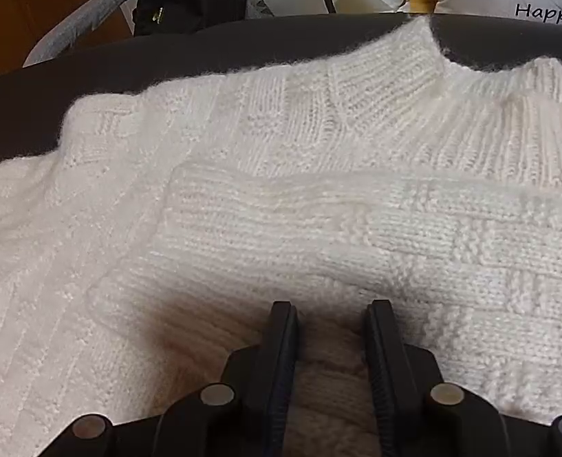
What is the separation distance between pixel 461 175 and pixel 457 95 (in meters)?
0.05

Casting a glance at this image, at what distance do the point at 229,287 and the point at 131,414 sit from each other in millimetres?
54

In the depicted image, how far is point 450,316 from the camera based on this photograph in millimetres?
111

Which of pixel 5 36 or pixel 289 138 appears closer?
pixel 289 138

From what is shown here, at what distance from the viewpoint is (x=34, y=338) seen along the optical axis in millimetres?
143

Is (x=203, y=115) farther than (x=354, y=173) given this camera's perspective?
Yes

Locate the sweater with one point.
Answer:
[477,238]

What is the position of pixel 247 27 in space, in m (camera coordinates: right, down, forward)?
(-0.030, -0.156, 0.307)

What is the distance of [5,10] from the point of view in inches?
35.59

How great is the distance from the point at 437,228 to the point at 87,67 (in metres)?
0.38

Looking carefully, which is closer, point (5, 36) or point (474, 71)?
point (474, 71)

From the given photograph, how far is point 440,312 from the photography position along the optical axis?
11.3cm

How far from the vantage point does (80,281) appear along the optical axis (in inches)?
6.29

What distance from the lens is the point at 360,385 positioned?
0.11 m

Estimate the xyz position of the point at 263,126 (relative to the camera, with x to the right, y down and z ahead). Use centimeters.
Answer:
(-0.9, -4.6, 18.9)

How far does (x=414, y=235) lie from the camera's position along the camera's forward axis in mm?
131

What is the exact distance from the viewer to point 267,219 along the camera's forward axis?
6.06 inches

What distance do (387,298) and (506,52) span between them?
172 mm
